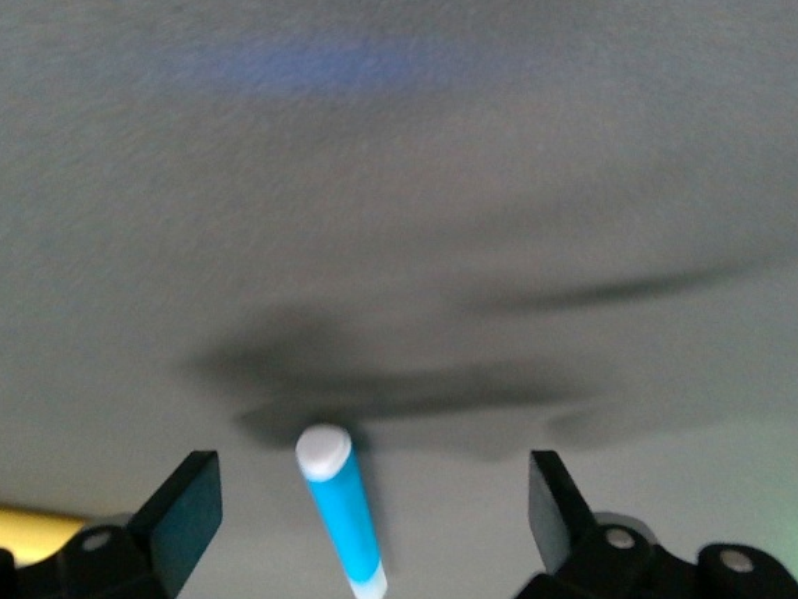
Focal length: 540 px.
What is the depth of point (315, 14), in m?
0.074
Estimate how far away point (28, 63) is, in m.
0.079
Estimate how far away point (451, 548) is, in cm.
21.5
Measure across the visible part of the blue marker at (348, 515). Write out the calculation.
Actual size ≈ 1.4 cm
Edge pixels: (325, 524), (368, 509)
Apparent size = sqrt((368 - 325)^2 + (524 - 509)^2) = 46 px
